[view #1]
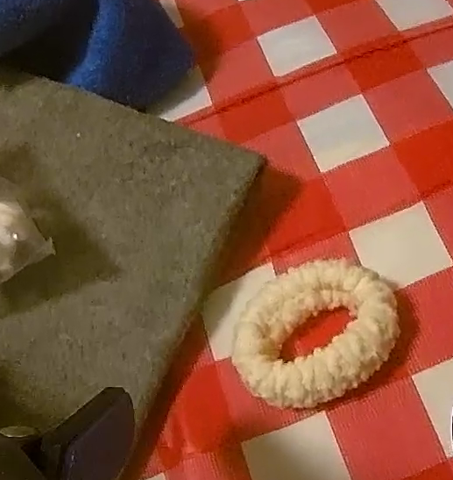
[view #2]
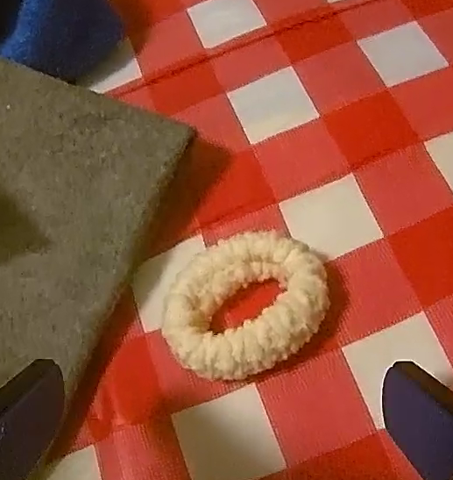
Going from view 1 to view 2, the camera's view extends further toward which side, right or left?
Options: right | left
right
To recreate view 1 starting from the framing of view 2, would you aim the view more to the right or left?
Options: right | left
left
